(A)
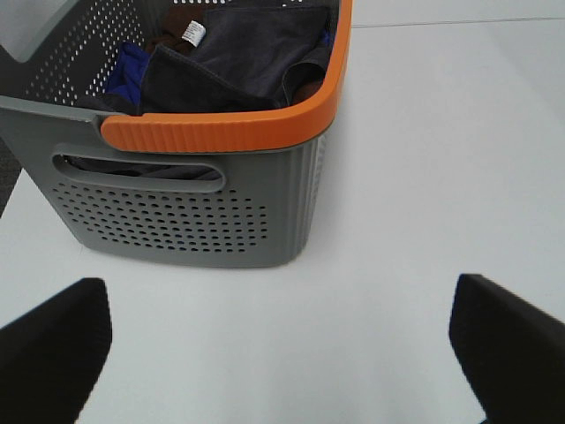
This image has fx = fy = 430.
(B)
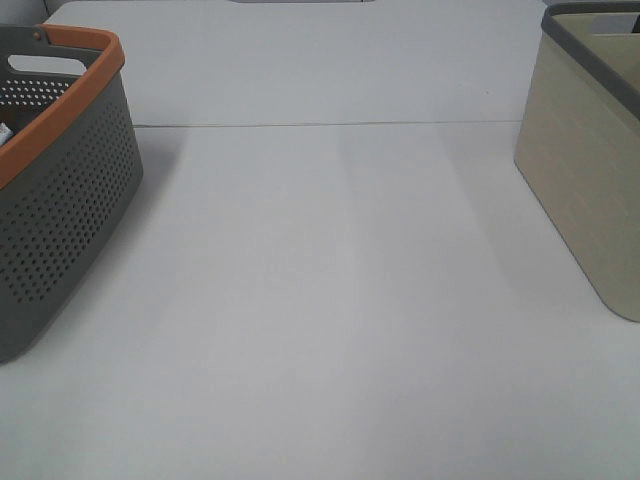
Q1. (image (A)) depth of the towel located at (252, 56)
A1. 516 millimetres

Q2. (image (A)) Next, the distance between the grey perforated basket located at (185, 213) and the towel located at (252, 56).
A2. 256 millimetres

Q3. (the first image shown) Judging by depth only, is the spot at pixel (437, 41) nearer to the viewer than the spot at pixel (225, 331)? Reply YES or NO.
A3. NO

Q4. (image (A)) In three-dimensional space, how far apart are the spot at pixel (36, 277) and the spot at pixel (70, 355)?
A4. 355 millimetres

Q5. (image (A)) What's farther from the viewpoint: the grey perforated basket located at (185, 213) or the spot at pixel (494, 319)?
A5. The grey perforated basket located at (185, 213)

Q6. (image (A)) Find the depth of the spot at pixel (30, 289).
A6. 396 millimetres

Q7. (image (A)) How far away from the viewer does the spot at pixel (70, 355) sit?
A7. 99 millimetres

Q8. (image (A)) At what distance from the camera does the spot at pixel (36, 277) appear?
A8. 404 millimetres

